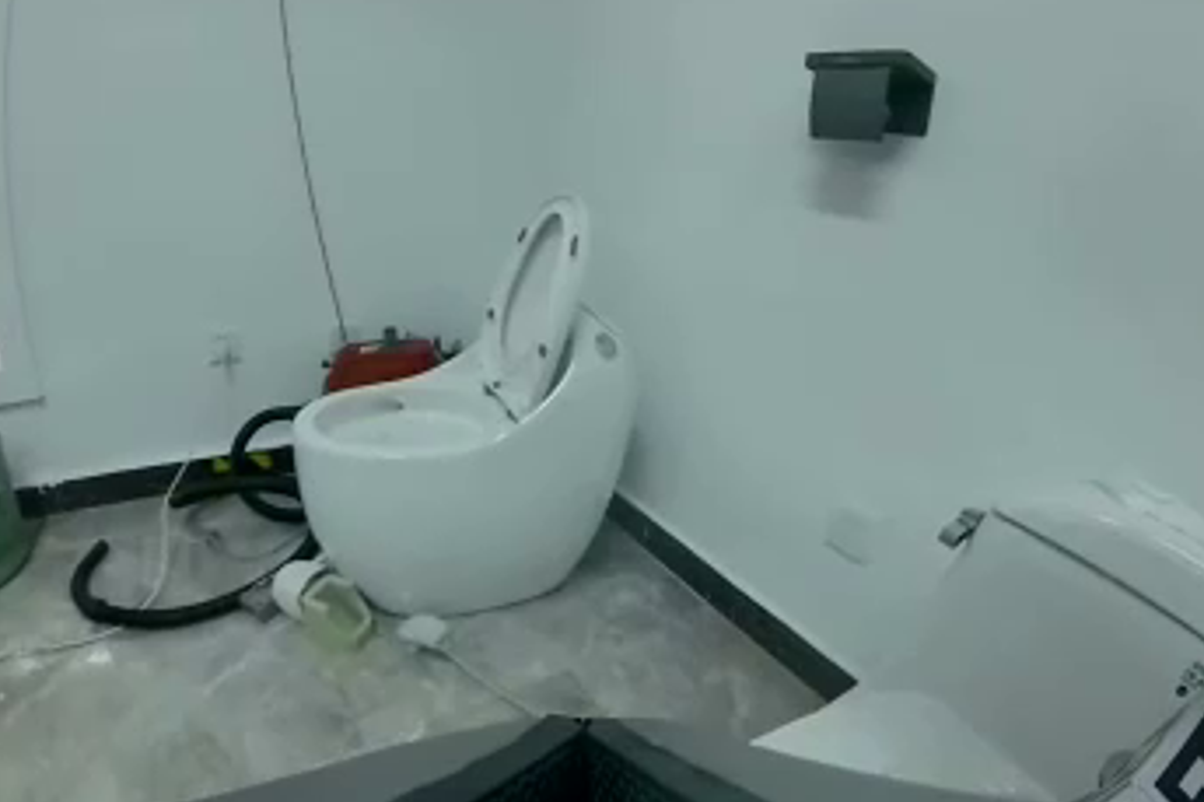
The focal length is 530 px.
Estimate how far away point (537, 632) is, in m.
1.089
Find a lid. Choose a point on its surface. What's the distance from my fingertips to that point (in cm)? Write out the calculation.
Where the fingertips would meet: pixel (613, 689), depth: about 11.0 cm
Lid: pixel (505, 348), depth: about 113.8 cm
Forward = object depth - fingertip depth = 113.8 - 11.0 = 102.8 cm
Right of the fingertips: about -16.5 cm
Down from the fingertips: about -26.9 cm
Total distance = sqrt(forward^2 + right^2 + down^2) = sqrt(102.8^2 + (-16.5)^2 + (-26.9)^2) = 107.5 cm
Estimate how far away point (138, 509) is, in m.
1.265
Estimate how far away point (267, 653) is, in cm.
92.4
